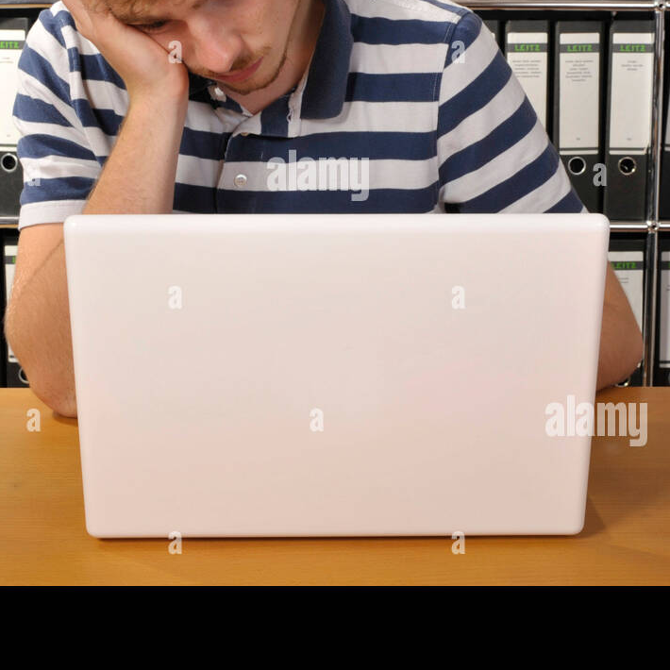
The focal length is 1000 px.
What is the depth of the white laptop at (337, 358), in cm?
60.7
